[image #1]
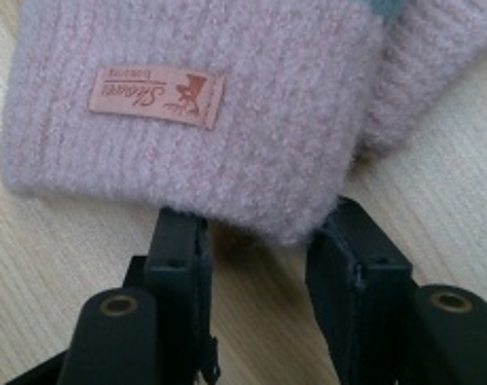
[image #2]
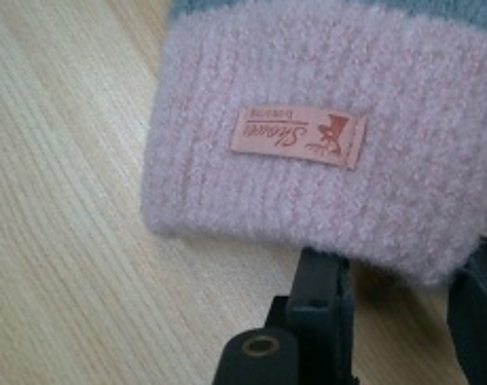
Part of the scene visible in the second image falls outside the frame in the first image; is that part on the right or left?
left

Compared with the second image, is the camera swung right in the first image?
yes

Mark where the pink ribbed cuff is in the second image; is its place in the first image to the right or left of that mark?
left

